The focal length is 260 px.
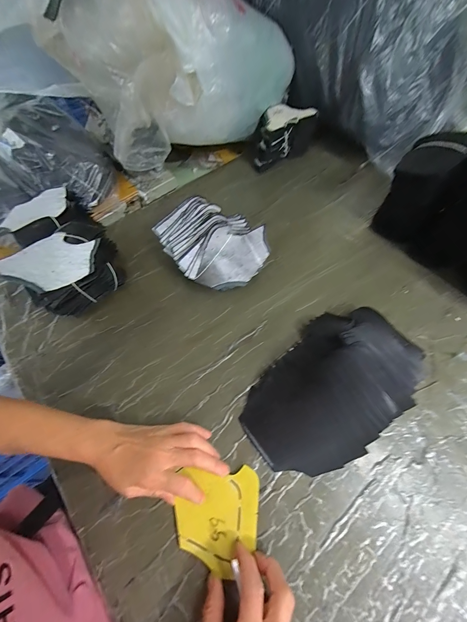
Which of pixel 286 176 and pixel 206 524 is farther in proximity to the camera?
pixel 286 176

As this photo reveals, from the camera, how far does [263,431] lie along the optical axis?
1.106ft

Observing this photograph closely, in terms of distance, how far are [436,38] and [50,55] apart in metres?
0.76

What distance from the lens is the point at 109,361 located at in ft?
1.31

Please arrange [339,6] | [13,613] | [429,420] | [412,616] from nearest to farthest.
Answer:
[13,613]
[412,616]
[429,420]
[339,6]

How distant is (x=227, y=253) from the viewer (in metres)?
0.43

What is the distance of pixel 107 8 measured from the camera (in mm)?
420

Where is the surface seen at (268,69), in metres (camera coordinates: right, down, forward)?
(0.073, -0.505, 0.532)

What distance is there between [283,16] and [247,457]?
2.833 ft

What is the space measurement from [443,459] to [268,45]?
78.7 cm

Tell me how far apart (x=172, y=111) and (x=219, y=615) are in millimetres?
713

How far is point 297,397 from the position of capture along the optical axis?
0.33 metres

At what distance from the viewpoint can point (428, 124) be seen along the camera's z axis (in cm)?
51.5

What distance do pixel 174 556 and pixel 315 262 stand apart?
0.47 meters

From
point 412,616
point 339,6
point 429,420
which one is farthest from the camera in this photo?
point 339,6

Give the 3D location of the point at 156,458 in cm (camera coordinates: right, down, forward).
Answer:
(-8.8, 16.9, 29.4)

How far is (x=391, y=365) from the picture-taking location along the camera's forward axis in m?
0.33

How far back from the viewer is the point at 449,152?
0.43m

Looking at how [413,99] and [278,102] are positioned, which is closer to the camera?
[413,99]

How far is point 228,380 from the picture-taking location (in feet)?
1.26

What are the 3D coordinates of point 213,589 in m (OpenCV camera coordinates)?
(-0.020, 0.281, 0.257)

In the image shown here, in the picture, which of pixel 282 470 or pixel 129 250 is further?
pixel 129 250

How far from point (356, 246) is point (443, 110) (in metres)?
0.31
